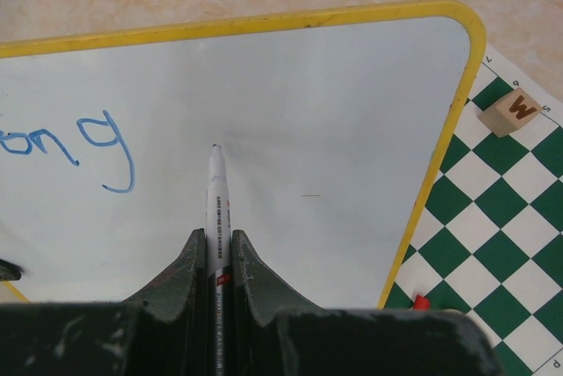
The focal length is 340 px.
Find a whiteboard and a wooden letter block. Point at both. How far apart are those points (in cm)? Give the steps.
Whiteboard: pixel (320, 102), depth ≈ 17.2 cm
Wooden letter block: pixel (515, 109), depth ≈ 31.2 cm
Difference in the image plane ≈ 22.2 cm
Depth difference = 31.2 - 17.2 = 14.0 cm
Straight-line distance = √(difference in the image plane² + depth difference²) = √(22.2² + 14.0²) = 26.2 cm
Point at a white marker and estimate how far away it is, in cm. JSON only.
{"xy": [218, 229], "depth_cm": 12.6}
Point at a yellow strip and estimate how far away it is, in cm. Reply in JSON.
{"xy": [0, 51], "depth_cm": 16.3}
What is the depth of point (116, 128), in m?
0.19
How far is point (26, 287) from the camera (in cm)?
32.0
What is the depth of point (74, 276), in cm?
30.0
